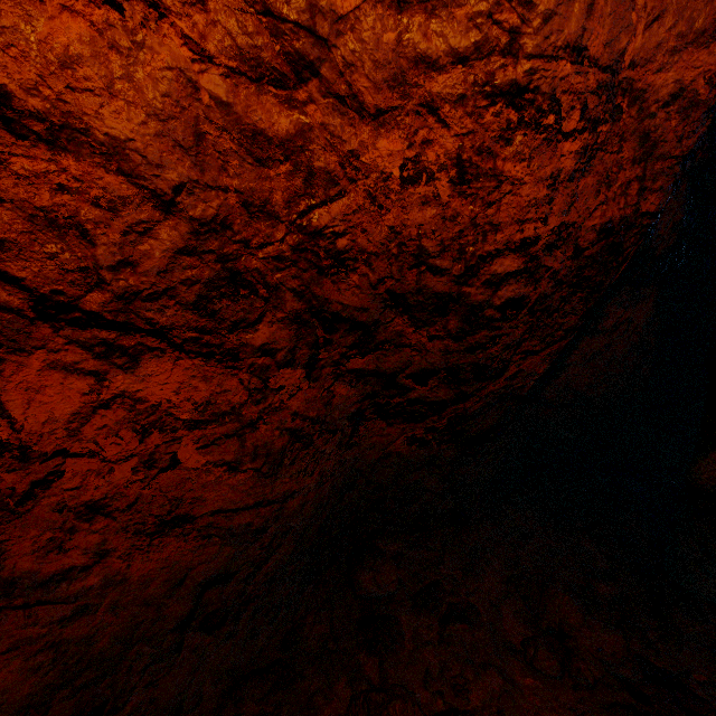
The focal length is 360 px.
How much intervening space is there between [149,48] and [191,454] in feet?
4.21

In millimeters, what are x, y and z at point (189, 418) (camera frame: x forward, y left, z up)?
(1358, 639, -231)

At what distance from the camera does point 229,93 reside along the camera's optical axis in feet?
3.69

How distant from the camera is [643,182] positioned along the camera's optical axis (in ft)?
5.70

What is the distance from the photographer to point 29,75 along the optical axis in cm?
86

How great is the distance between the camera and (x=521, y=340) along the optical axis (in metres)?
1.97

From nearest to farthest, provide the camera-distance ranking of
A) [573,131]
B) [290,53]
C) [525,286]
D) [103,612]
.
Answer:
[290,53] → [103,612] → [573,131] → [525,286]

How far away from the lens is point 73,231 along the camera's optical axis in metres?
1.02

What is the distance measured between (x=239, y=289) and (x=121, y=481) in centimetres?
80

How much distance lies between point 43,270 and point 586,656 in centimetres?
255

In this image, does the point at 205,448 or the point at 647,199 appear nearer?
the point at 205,448

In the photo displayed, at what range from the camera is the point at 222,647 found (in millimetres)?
1582

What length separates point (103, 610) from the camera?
1.27m

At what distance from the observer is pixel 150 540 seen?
134 cm

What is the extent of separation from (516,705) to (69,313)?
221 cm

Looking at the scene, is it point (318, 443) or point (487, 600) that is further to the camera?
point (487, 600)

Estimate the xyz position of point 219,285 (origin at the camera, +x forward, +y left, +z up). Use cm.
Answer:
(131, 50, 26)

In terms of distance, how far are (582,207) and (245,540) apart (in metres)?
2.17

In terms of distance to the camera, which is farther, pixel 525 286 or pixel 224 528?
pixel 525 286

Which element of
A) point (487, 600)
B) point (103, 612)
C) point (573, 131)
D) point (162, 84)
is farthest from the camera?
point (487, 600)

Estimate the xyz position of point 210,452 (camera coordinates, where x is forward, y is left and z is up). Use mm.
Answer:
(1424, 585, -376)

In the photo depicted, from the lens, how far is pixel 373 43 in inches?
48.1

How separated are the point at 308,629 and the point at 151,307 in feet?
5.68
